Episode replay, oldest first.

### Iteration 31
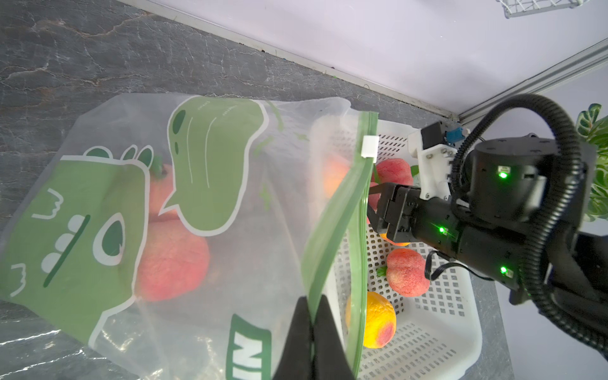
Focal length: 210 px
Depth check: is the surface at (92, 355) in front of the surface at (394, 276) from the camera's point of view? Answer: yes
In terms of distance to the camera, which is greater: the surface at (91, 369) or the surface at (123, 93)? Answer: the surface at (123, 93)
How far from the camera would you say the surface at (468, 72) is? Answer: 519 mm

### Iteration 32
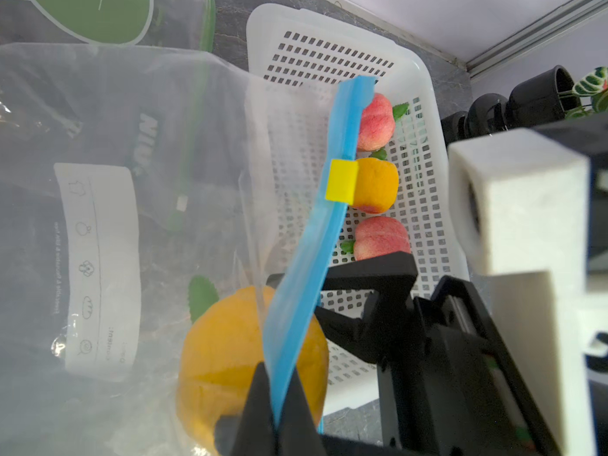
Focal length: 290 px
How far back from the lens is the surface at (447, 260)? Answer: 386 mm

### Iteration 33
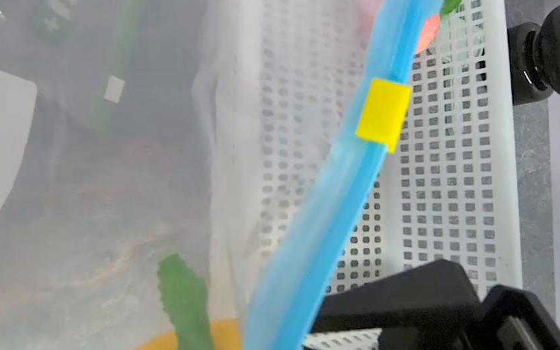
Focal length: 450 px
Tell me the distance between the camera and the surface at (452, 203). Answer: 409 mm
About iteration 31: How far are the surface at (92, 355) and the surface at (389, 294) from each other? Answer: 412 mm
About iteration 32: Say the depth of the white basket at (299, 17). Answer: 281 mm
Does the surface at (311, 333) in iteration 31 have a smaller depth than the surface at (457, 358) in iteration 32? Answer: yes
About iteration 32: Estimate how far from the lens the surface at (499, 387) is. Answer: 103 mm
